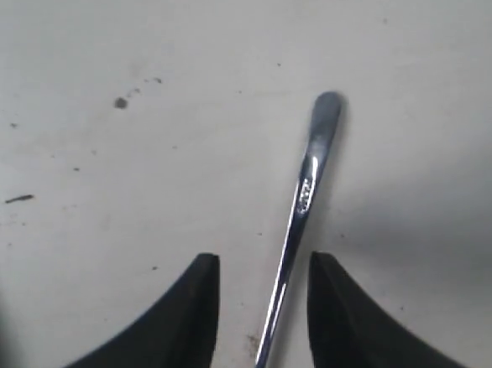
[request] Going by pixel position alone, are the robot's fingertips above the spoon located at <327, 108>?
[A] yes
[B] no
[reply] B
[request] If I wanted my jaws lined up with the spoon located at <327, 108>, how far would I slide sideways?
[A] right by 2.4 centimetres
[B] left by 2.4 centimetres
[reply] A
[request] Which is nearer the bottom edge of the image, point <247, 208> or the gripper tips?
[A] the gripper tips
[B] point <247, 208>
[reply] A
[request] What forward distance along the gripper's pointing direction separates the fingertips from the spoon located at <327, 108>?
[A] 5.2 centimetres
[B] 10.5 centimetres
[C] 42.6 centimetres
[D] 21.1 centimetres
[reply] A
